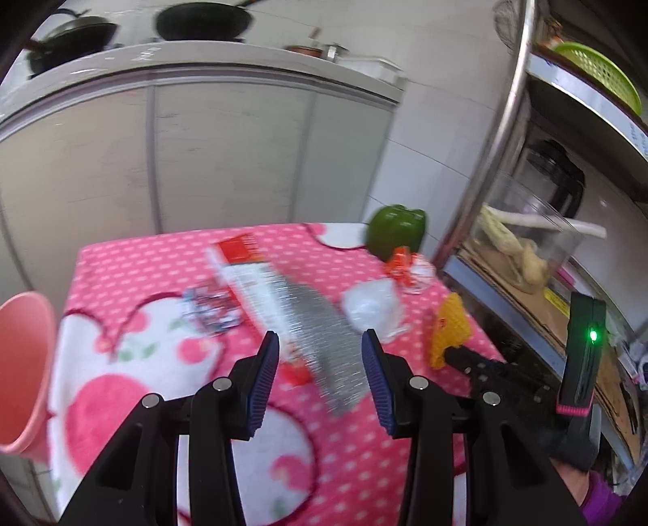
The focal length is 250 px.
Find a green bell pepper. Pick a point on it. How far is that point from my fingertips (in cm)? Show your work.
Where the fingertips would meet: at (321, 339), depth ≈ 13.1 cm
Green bell pepper: at (395, 227), depth ≈ 32.0 cm
Ahead = object depth - fingertip depth = 32.0 - 13.1 = 18.9 cm
Right of the fingertips ≈ 9.8 cm
Down from the fingertips ≈ -9.8 cm
Total distance = √(ahead² + right² + down²) = √(18.9² + 9.8² + (-9.8)²) = 23.4 cm
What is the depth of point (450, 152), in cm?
64.8
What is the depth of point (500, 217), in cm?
37.9
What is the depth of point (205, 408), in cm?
6.3
